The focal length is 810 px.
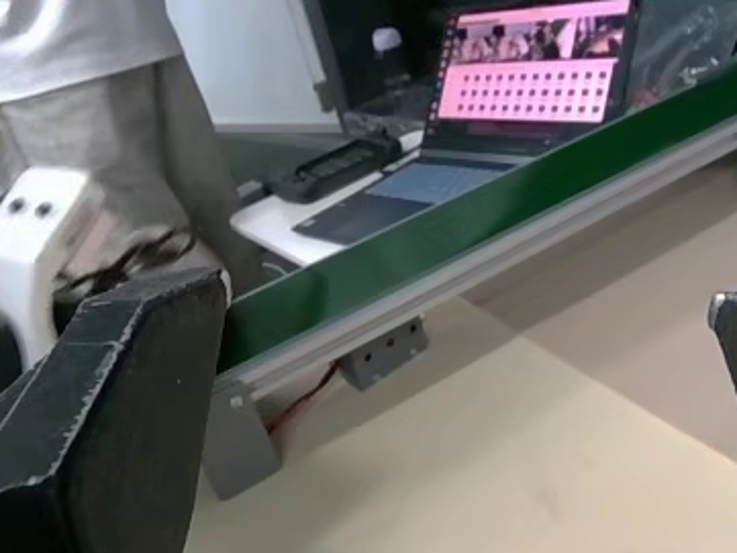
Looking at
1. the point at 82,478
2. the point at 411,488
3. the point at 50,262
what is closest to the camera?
the point at 82,478

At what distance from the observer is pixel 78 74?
1.005 m

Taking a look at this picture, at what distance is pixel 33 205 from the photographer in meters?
0.361

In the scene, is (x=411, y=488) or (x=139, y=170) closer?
(x=411, y=488)

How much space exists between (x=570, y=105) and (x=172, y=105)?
53.6 centimetres

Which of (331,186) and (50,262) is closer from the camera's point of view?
(50,262)

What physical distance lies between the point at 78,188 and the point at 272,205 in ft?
2.435

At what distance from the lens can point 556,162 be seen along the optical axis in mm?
597

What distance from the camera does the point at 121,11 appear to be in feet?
3.384

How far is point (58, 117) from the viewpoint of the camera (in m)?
1.012

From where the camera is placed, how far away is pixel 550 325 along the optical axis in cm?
53.1

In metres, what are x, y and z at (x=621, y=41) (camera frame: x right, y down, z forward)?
(0.276, -0.257, 0.866)

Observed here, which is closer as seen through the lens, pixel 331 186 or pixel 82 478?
pixel 82 478

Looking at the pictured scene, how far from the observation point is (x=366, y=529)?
1.379 ft

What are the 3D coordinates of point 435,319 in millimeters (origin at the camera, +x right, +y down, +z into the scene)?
(49, 30, 577)

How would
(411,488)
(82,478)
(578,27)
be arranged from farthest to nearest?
(578,27) > (411,488) > (82,478)

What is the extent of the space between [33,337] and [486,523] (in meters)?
0.224

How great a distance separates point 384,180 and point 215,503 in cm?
62.4

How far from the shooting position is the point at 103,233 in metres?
0.381

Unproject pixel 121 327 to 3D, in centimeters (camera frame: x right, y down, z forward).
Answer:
(-2.3, 0.5, 7.7)

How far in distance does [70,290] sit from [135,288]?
0.293 metres

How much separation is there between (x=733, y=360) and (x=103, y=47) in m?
1.034

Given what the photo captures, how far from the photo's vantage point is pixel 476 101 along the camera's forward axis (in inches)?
39.57
